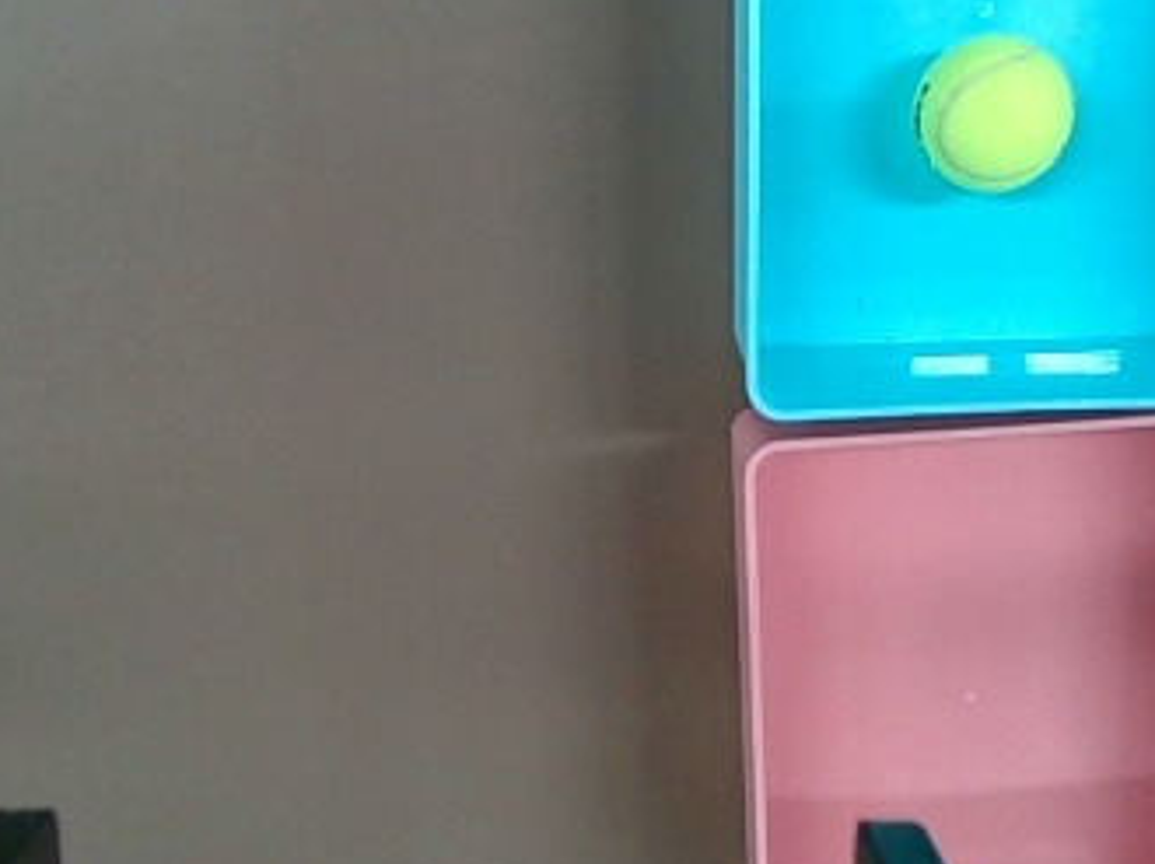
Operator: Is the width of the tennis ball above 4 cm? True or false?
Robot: True.
